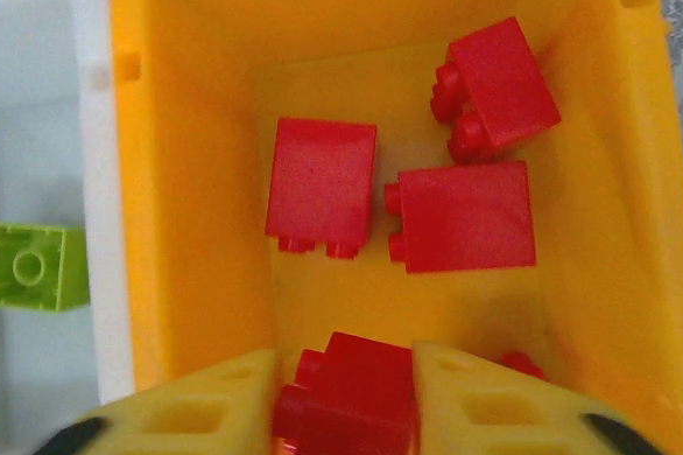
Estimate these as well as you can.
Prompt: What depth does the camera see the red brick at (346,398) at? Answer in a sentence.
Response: I'd say 85 mm.

